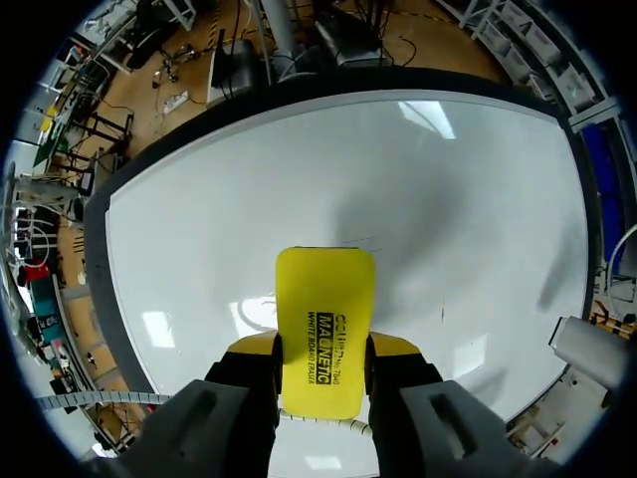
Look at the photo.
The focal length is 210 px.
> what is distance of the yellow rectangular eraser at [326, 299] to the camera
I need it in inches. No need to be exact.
4 in
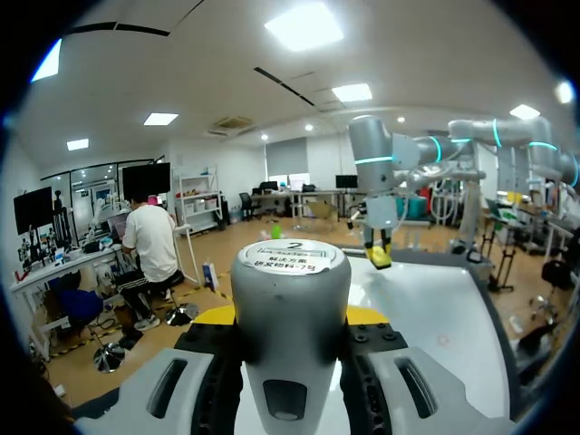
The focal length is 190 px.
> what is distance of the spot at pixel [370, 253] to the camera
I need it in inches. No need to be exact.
21 in
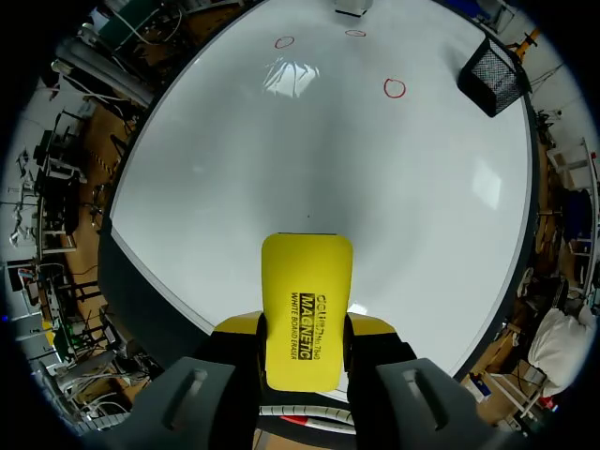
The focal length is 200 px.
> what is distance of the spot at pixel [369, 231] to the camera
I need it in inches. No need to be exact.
7 in
